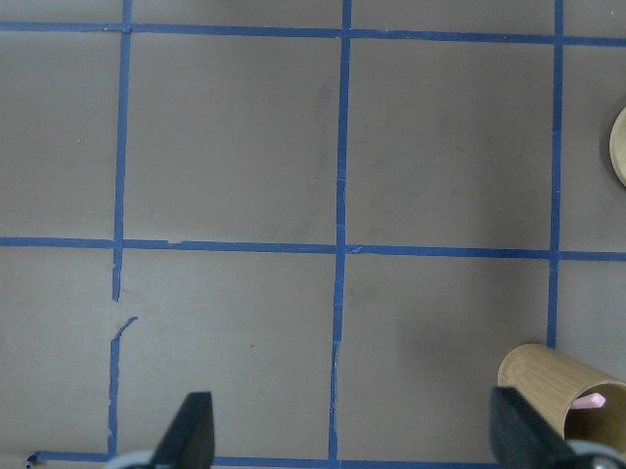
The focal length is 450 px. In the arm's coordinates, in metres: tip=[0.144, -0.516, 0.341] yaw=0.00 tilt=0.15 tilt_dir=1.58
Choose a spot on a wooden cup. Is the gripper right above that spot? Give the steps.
Wooden cup: at (549, 376)
Going straight down, the gripper lands at: (327, 303)
Offset right in the image ≈ 0.203 m
Offset up in the image ≈ -0.063 m
Image right, in the arm's axes = (cos(yaw), sin(yaw)) = (cos(0.00), sin(0.00)) = (1.000, 0.000)
Image up, in the arm's axes = (-sin(yaw), cos(yaw)) = (0.000, 1.000)
Move = offset right · image right + offset up · image up = 0.203 · (1.000, 0.000) + (-0.063) · (0.000, 1.000) = (0.203, -0.063) m
Target = tip + move = (0.144, -0.516) + (0.203, -0.063) = (0.347, -0.579) m
Distance to move = √(0.203² + (-0.063)²) = 0.213 m
Lined up (within 0.02 m)? 0.213 ≥ 0.02, so no
